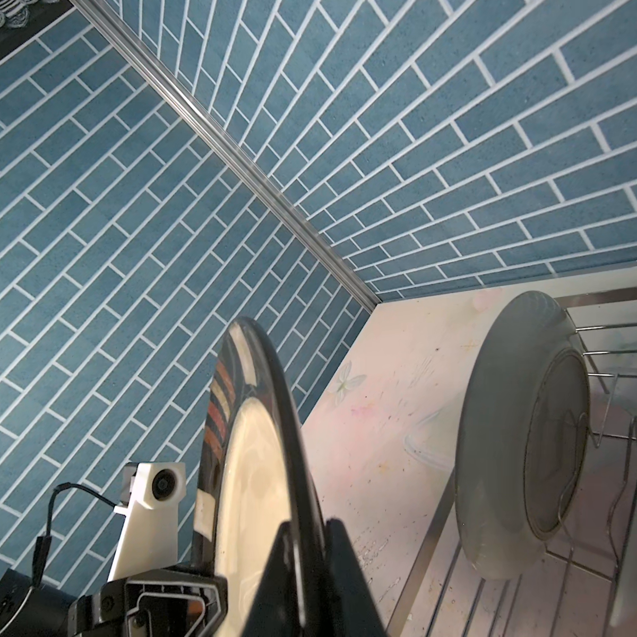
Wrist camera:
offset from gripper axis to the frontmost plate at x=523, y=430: 13.8 centimetres to the right; 6.4 centimetres down
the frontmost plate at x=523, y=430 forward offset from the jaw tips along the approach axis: 11.2 centimetres
